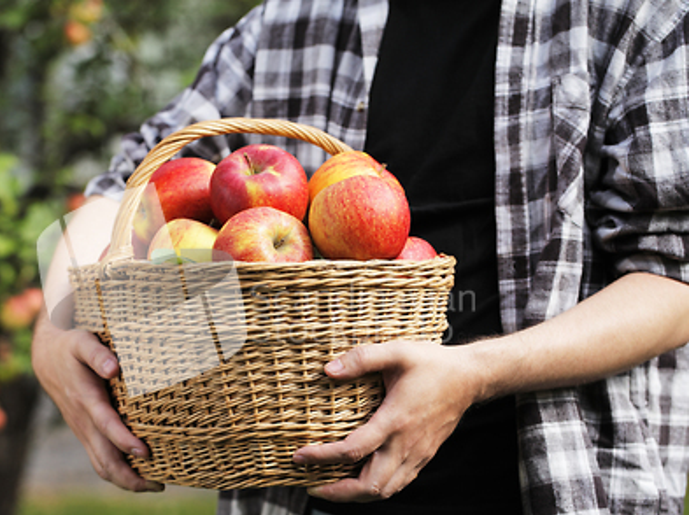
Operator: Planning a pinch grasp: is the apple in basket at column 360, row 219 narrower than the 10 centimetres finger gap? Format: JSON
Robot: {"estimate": true}
